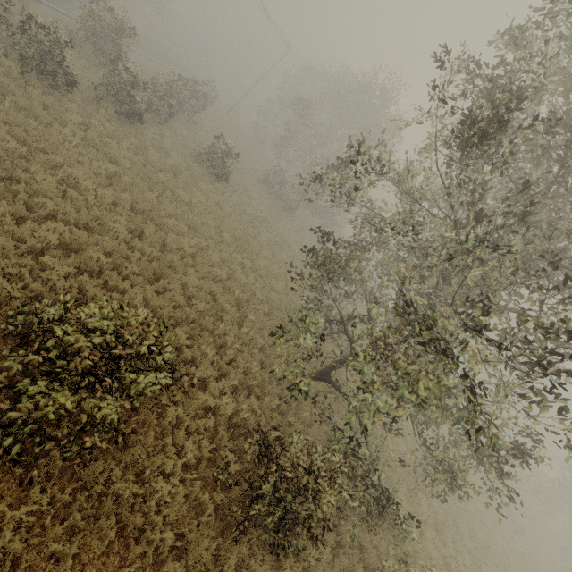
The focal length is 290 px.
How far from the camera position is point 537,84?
4.51 metres

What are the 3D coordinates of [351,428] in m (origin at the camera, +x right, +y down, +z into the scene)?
(1.25, 2.72, 5.46)

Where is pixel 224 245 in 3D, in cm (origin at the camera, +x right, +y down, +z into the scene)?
(-328, -218, 1531)

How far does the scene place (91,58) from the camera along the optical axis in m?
17.7

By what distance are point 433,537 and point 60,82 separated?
82.6 ft

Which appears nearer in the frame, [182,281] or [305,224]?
[182,281]

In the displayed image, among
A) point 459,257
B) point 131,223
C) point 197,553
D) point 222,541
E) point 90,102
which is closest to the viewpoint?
point 459,257

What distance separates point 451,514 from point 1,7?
3411 centimetres

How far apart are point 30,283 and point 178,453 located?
5398 millimetres

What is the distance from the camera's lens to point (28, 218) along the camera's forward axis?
812 centimetres

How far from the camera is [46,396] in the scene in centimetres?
422

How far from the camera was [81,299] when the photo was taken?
7.79 m

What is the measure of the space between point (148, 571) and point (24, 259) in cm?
742

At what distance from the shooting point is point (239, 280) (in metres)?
14.0

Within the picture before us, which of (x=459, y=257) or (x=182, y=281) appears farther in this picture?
(x=182, y=281)

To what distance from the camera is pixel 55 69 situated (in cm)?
1214

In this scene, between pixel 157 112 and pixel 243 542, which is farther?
pixel 157 112

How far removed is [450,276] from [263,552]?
25.8 feet

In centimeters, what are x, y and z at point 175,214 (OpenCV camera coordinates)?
(-519, -338, 1345)

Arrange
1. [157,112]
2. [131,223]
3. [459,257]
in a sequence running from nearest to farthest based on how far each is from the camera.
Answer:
[459,257] → [131,223] → [157,112]

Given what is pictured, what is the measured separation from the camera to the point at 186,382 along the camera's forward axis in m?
5.37

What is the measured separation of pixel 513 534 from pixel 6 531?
97.9 ft
